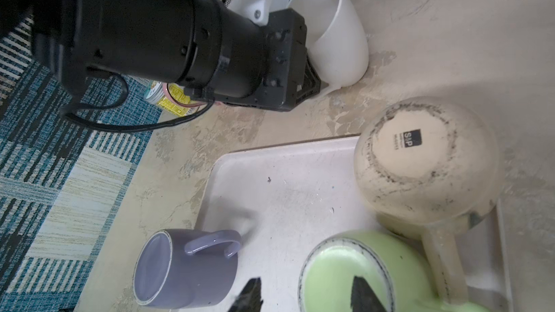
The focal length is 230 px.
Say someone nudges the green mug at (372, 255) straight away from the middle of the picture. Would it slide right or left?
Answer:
right
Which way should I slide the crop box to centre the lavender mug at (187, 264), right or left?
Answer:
left
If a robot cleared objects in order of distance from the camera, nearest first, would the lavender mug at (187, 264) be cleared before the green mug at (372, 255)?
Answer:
no
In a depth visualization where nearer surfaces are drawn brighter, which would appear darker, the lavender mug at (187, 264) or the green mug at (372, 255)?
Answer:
the lavender mug
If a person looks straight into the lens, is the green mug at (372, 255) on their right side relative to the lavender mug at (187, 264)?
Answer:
no
